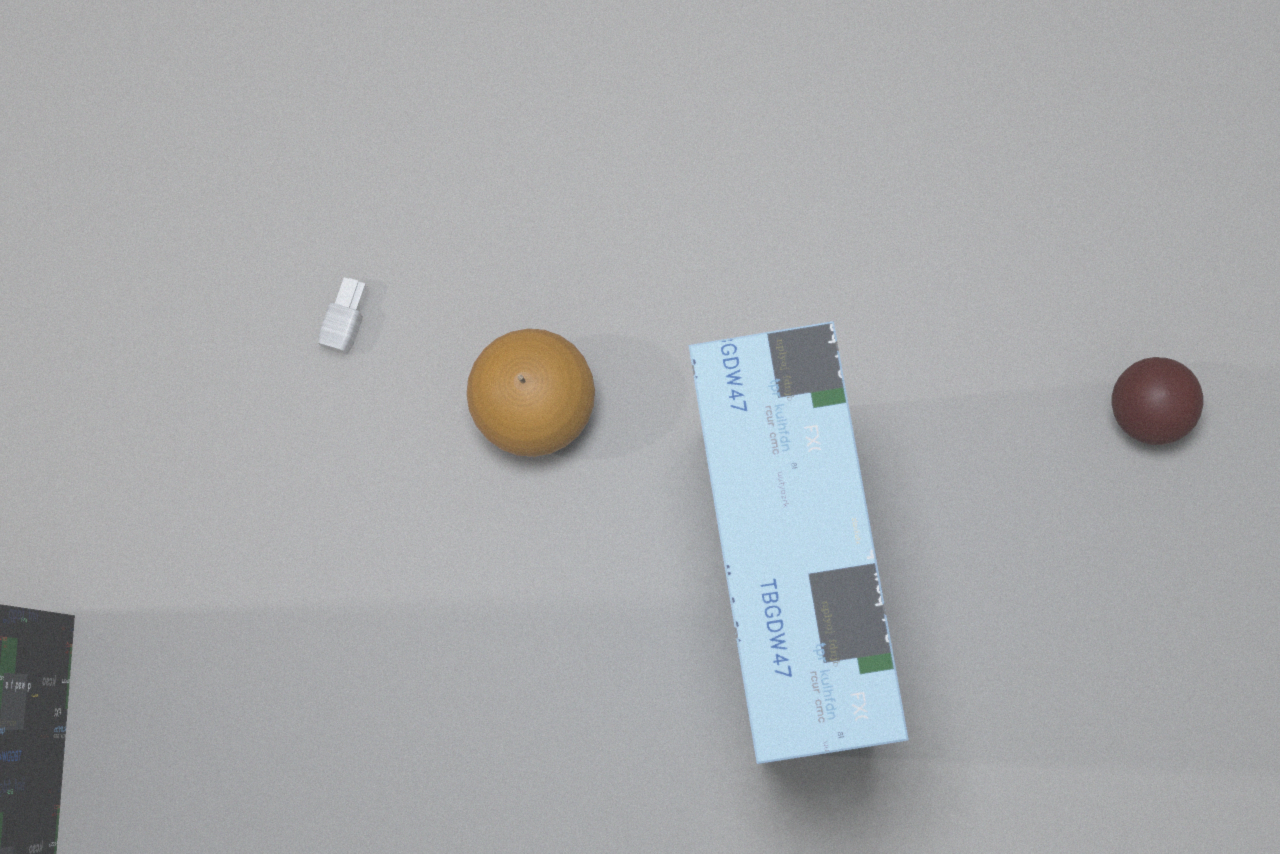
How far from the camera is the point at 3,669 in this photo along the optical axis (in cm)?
79.0

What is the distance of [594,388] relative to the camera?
2.773 feet

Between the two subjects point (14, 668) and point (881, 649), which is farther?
point (14, 668)

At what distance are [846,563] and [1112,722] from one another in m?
0.248

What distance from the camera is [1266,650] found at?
2.728 feet

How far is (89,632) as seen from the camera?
0.871 meters

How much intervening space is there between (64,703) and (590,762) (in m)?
0.266

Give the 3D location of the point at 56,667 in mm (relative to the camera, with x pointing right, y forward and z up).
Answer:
(-288, 850, -119)

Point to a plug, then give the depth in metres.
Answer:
(343,317), 0.875 metres

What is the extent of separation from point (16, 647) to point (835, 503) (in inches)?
15.77

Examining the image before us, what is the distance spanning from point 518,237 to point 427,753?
266 millimetres

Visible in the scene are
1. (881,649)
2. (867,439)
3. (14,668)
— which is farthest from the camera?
(867,439)

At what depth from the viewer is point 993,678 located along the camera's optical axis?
2.748 feet

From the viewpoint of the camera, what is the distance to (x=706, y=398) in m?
0.670

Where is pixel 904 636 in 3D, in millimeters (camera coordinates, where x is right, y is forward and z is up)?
(130, 844, -103)

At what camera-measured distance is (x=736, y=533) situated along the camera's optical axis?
660mm

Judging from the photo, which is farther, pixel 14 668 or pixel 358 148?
pixel 358 148

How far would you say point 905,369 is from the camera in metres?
0.866
